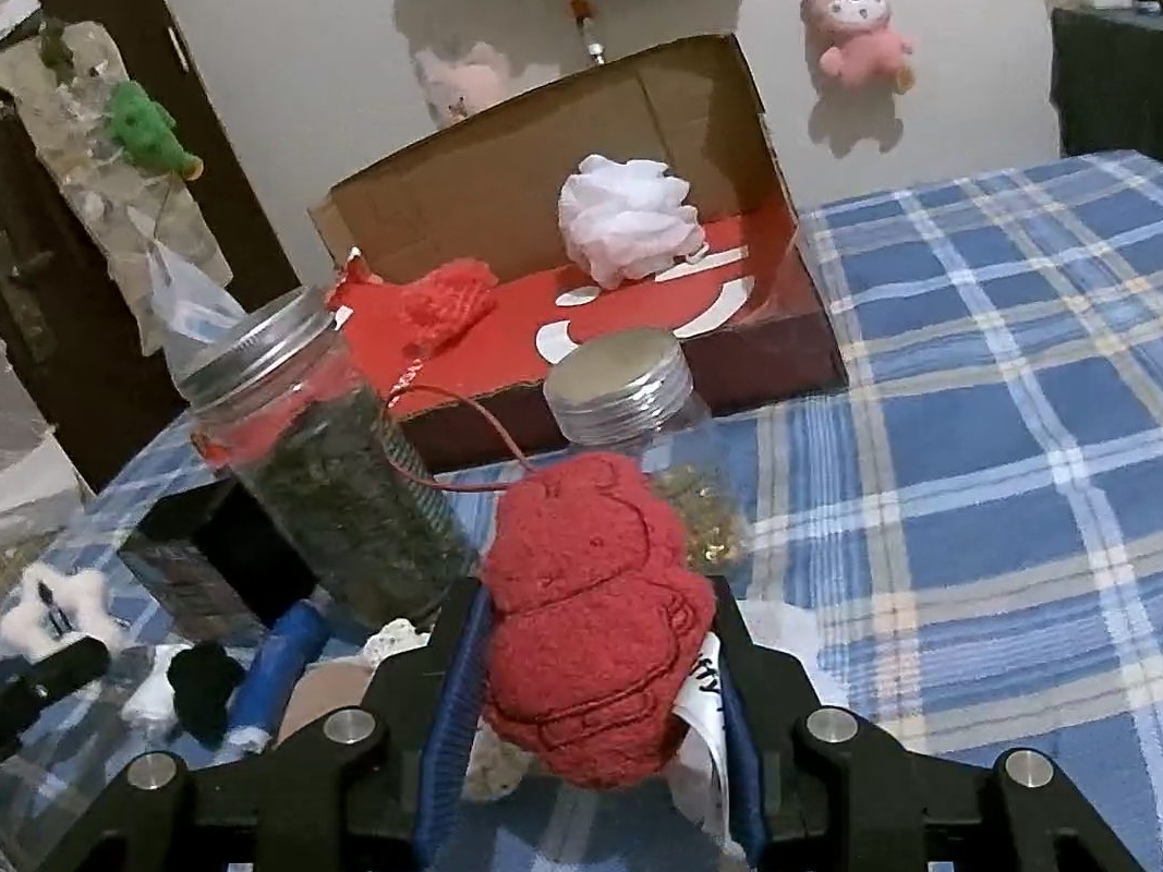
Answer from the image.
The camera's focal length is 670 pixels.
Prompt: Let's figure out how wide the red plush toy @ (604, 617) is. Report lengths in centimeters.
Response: ~3.4 centimeters

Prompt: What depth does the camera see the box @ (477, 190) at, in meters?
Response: ~0.507 meters

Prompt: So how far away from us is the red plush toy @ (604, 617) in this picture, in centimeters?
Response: ~10.1 centimeters

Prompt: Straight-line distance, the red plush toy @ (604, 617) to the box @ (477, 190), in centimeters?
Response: ~46.8 centimeters

